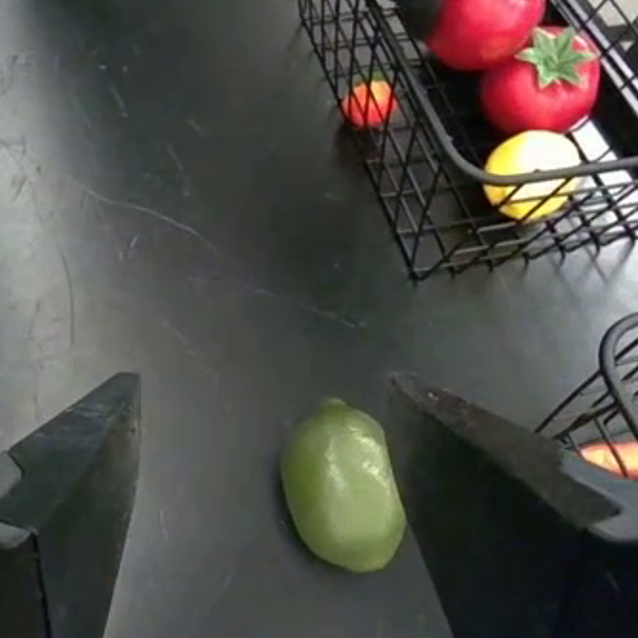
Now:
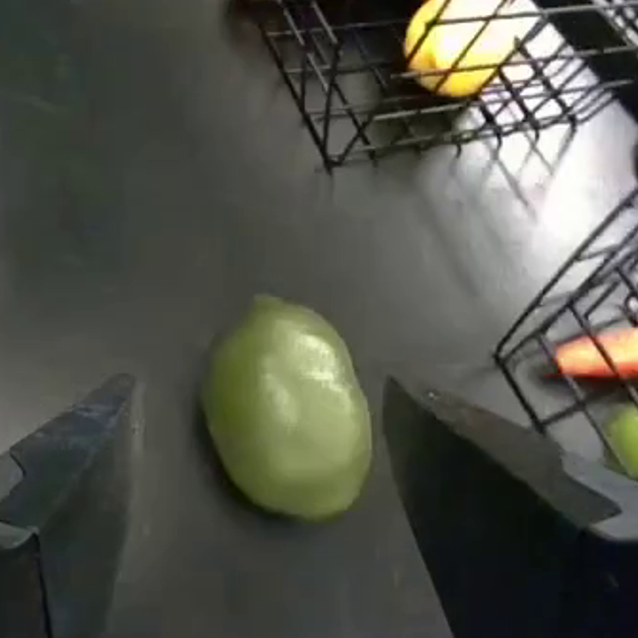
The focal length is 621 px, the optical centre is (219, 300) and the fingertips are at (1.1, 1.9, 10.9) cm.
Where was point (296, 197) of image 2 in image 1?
[382, 307]
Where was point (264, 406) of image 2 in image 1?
[327, 487]
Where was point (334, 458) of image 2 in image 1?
[376, 530]
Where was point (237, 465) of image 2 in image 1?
[306, 529]
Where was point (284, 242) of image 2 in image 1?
[364, 345]
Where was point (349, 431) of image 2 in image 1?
[388, 511]
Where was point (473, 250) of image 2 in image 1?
[528, 354]
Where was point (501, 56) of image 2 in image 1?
[573, 184]
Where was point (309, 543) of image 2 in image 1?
[358, 591]
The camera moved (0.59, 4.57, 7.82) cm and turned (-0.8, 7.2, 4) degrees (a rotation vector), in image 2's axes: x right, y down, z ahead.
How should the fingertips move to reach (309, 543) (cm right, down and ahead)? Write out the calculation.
Same point in image 1: (358, 591)
Lens distortion: small, but the point shifts too little to triangulate reliably
Depth by eye ~ 21.9 cm
Right of the camera = (x - centre x) * depth / focal length = (309 - 219) * 21.9 / 621 = 3.2 cm
Down from the camera = (y - centre y) * depth / focal length = (543 - 300) * 21.9 / 621 = 8.6 cm
From the fingertips = (right, down, depth) - fingertips = (3.2, 8.6, 21.9) - (1.1, 1.9, 10.9) = (2.1, 6.7, 11.0) cm
Between the fingers? no
